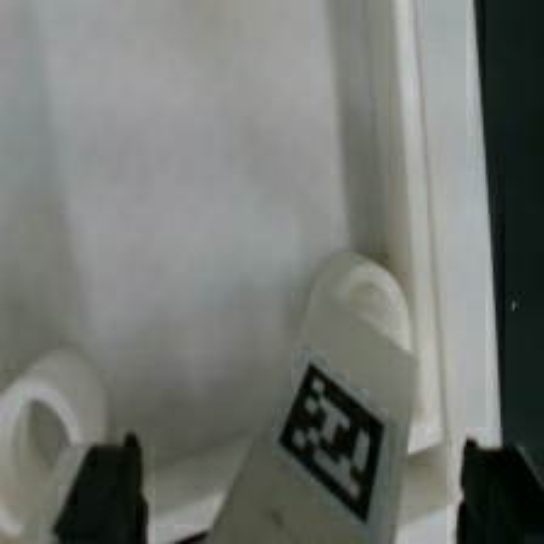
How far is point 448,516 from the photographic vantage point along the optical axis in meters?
0.145

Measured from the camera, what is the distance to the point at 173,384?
0.158 meters

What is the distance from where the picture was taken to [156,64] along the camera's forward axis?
0.483ft

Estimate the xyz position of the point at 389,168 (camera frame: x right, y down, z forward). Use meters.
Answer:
(0.044, -0.022, 0.148)

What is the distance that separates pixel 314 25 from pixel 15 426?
0.144m

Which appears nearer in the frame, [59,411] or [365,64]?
[59,411]

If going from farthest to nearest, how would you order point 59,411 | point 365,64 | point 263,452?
point 365,64
point 59,411
point 263,452

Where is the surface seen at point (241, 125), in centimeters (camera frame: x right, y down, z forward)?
(-1.4, -3.2, 15.2)

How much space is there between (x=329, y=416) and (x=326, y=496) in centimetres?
1.4

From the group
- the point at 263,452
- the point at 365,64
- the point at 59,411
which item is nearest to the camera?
the point at 263,452

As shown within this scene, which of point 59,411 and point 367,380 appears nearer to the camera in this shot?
point 367,380

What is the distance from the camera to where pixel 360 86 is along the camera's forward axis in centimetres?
15.6

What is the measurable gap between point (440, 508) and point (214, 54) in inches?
5.13

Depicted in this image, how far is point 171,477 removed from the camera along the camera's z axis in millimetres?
157

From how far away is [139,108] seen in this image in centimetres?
14.8

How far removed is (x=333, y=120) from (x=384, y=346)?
64mm

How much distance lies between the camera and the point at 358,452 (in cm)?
9.2

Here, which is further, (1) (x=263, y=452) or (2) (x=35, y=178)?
(2) (x=35, y=178)

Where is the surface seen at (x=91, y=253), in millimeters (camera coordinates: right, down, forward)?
(-72, -3, 150)

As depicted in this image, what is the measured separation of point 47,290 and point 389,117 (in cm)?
13.6

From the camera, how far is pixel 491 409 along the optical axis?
5.61 inches

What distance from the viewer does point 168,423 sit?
6.24 inches

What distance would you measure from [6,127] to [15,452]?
6.9cm
